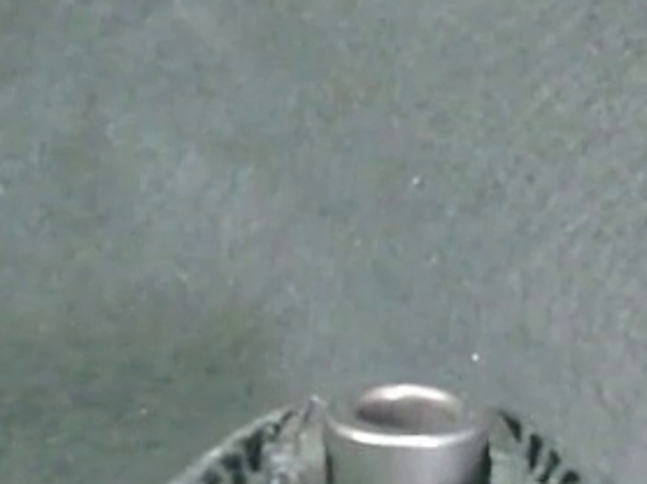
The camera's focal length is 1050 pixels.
<question>So is point <478, 240> further from the camera than 370 millimetres, would you say? Answer yes or no.</question>
<answer>No</answer>
<question>Distance from point <573, 385> to point <194, 145>? A rough figure will do.</question>
<answer>79 millimetres</answer>
<question>From where this photo was taken, how far away is point <306, 50>? A rough figure will do.</question>
<answer>187 millimetres</answer>
<question>how far away is point <459, 378> from the camera in this shot
A rough figure will do.</question>
<answer>182 millimetres</answer>
<question>how far is point <445, 231> from point <306, 50> in real life
A rough figure will do.</question>
<answer>40 millimetres</answer>
<question>Given 100 millimetres, is point <403, 347> nearer the camera than that? Answer yes or no.</question>
<answer>No</answer>
